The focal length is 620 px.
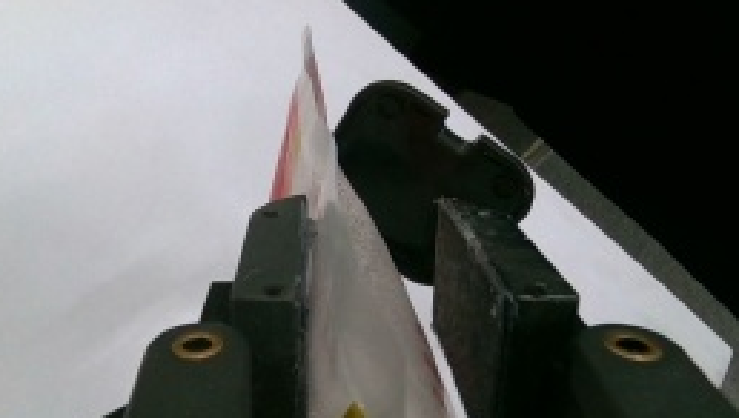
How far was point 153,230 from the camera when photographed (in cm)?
32.2

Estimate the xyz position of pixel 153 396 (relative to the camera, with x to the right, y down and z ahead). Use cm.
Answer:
(-2.3, 2.0, 6.2)

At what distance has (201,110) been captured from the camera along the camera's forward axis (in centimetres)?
38.1

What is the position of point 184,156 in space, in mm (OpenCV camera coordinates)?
(-108, -31, 357)

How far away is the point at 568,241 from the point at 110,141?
1.017ft

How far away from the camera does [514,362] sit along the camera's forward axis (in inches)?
3.17

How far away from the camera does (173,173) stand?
34.8cm

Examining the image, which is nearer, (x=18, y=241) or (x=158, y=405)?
(x=158, y=405)

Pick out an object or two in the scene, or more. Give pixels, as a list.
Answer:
- packet (353,313)

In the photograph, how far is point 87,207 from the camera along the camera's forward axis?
1.028 feet

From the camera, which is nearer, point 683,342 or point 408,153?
point 408,153

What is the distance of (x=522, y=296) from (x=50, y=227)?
284mm

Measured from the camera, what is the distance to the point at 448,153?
221mm

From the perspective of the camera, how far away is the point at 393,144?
225 mm

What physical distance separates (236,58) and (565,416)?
37.8 cm

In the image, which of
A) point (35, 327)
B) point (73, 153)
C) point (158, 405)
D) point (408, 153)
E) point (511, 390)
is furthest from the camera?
point (73, 153)

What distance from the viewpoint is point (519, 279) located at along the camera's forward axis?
0.273 ft

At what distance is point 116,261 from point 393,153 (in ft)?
0.54
